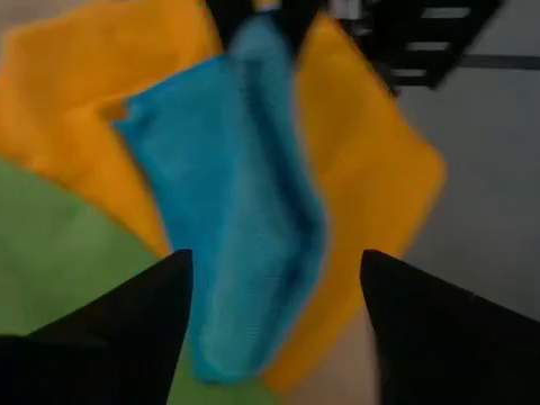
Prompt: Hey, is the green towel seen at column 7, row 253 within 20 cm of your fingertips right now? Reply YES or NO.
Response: YES

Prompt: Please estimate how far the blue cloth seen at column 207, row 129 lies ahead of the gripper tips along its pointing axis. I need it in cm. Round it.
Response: Around 15 cm to go.

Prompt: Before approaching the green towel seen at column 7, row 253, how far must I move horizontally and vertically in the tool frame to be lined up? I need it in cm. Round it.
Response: Move the gripper 14 cm to the left and 4 cm down.

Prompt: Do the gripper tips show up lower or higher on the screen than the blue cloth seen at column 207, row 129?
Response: In the shot, the gripper tips appear lower than the blue cloth seen at column 207, row 129.

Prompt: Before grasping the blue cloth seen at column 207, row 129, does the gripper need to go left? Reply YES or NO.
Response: YES

